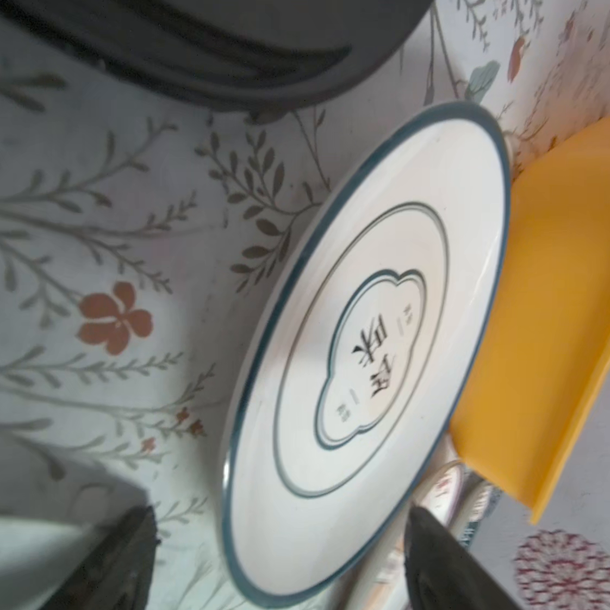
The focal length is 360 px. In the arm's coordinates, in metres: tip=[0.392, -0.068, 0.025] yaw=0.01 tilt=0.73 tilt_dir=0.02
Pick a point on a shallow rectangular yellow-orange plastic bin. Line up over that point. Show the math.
Shallow rectangular yellow-orange plastic bin: pixel (599, 197)
Going straight down, the gripper lands at: (217, 468)
Gap right in the image ≈ 0.185 m
Gap up in the image ≈ 0.061 m
Image right, in the arm's axes = (cos(yaw), sin(yaw)) = (cos(0.01), sin(0.01)) = (1.000, 0.010)
Image up, in the arm's axes = (-sin(yaw), cos(yaw)) = (-0.010, 1.000)
Move = gap right × image right + gap up × image up = 0.185 × (1.000, 0.010) + 0.061 × (-0.010, 1.000) = (0.184, 0.063) m
Goal = tip + move = (0.392, -0.068) + (0.184, 0.063) = (0.576, -0.005) m
Distance to move = √(0.184² + 0.063²) = 0.194 m
Already lined up (within 0.02 m)? 0.194 ≥ 0.02, so no
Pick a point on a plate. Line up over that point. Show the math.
Plate: pixel (368, 333)
Going straight down, the gripper lands at: (217, 468)
Gap right in the image ≈ 0.066 m
Gap up in the image ≈ 0.021 m
Image right, in the arm's axes = (cos(yaw), sin(yaw)) = (cos(0.01), sin(0.01)) = (1.000, 0.010)
Image up, in the arm's axes = (-sin(yaw), cos(yaw)) = (-0.010, 1.000)
Move = gap right × image right + gap up × image up = 0.066 × (1.000, 0.010) + 0.021 × (-0.010, 1.000) = (0.066, 0.022) m
Goal = tip + move = (0.392, -0.068) + (0.066, 0.022) = (0.458, -0.046) m
Distance to move = √(0.066² + 0.022²) = 0.070 m
Already lined up (within 0.02 m)? 0.070 ≥ 0.02, so no
